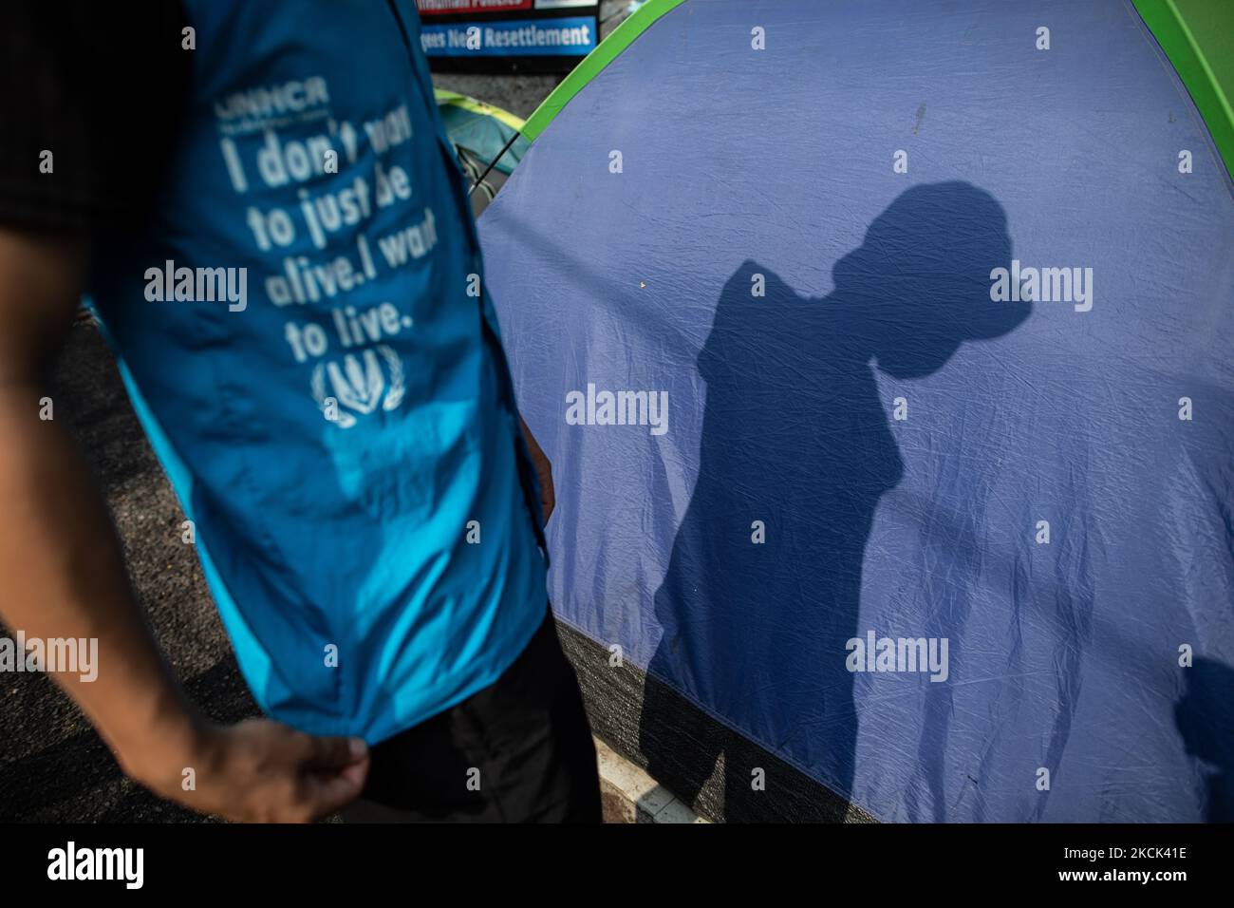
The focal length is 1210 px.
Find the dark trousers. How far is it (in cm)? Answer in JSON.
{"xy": [494, 752], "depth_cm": 145.9}
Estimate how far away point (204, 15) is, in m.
1.179
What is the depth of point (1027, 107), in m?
2.138
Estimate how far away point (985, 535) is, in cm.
202.8
